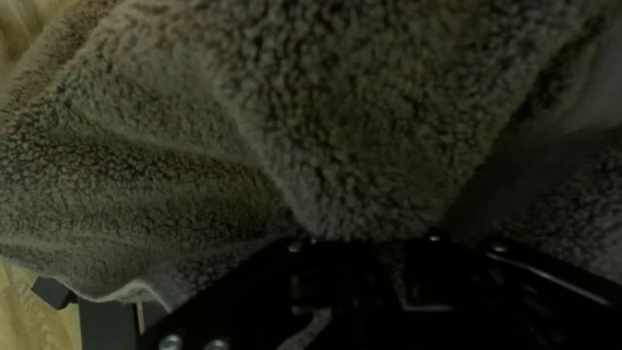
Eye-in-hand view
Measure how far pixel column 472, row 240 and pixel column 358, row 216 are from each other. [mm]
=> Looks like 49 mm.
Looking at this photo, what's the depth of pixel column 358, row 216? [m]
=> I'd estimate 0.125 m.
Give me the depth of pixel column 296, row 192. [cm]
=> Close to 12.6 cm.
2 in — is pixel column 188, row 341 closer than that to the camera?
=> no
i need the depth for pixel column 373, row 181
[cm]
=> 12.3 cm, roughly.
